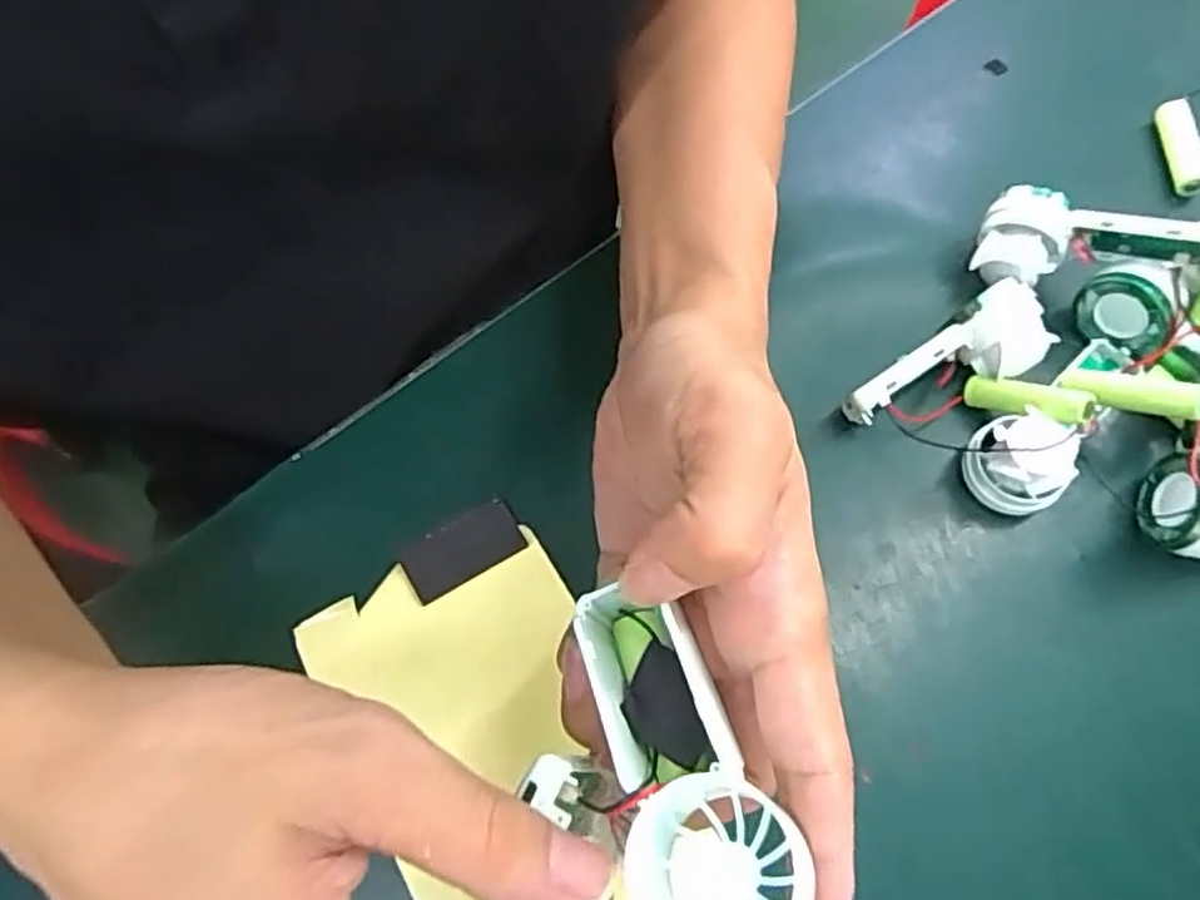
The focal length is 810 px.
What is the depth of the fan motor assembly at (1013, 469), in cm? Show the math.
Endpoints: (959, 467), (1077, 468)
Physical size ≈ 4.9 cm
Apparent size = √((1077 − 959)² + (468 − 467)²) = 118 px
Distance from the camera = focal length × physical size ÷ apparent size = 810 × 4.9 ÷ 118 = 33.6 cm
